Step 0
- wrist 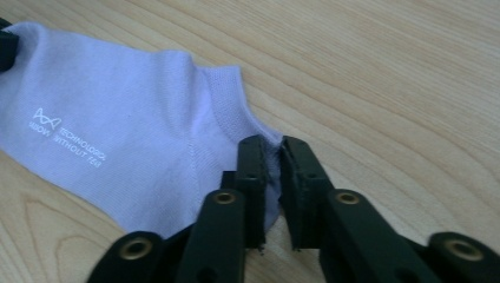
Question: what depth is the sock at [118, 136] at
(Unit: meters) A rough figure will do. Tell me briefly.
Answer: 0.10 m from the camera.

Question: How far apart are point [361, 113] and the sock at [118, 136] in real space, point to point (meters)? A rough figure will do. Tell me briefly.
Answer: ~0.11 m

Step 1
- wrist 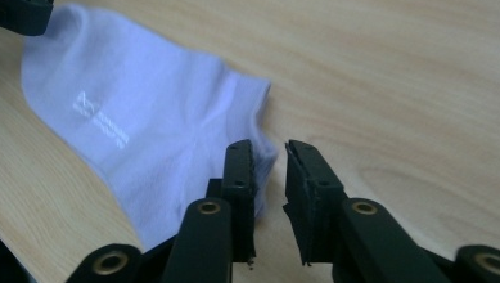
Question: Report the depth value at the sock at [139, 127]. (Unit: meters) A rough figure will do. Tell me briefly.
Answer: Estimated at 0.14 m.

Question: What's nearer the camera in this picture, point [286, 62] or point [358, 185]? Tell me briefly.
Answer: It's point [358, 185].

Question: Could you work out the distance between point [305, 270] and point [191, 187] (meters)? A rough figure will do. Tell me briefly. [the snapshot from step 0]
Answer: About 0.05 m, straight-line.

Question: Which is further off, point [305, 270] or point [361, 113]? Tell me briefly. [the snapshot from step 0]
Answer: Point [361, 113] is more distant.

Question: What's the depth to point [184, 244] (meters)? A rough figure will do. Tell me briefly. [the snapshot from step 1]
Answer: Its depth is about 0.06 m.

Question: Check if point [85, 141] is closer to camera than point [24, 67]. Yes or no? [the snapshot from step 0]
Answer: yes

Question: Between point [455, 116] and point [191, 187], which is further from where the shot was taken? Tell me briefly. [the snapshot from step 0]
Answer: Probably point [455, 116].

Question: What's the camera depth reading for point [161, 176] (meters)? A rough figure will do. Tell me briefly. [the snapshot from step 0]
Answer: Approximately 0.09 m.

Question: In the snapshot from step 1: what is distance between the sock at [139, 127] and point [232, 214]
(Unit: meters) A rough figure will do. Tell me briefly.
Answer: 0.09 m or so.

